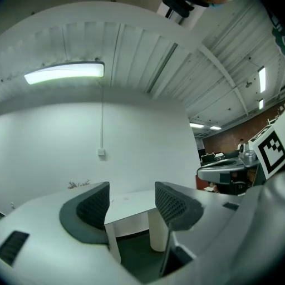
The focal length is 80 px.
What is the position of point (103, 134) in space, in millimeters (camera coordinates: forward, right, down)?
(1131, -555, -117)

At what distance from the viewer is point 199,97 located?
2.069 m

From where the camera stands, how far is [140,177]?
3.812 feet

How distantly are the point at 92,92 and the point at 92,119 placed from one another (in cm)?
60.3

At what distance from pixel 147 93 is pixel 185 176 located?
1.893m

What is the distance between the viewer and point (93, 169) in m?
0.958

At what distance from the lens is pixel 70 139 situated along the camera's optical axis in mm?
929

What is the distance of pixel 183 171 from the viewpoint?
1485mm

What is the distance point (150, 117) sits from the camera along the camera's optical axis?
5.041 feet

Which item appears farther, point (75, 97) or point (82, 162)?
point (75, 97)

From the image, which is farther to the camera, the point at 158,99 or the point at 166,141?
the point at 158,99

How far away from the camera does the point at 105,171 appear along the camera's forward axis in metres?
1.010

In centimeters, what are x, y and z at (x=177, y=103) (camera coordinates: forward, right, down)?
(202.7, 91.9, -101.2)

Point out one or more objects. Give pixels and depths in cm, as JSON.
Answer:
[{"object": "table", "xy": [130, 203], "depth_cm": 73.1}]

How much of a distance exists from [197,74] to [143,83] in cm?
121.7

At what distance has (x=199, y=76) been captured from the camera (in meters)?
1.396

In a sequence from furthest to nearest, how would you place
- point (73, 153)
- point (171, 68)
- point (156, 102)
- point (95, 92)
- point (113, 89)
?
point (156, 102) > point (113, 89) > point (95, 92) > point (171, 68) > point (73, 153)

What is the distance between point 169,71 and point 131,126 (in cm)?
113.1
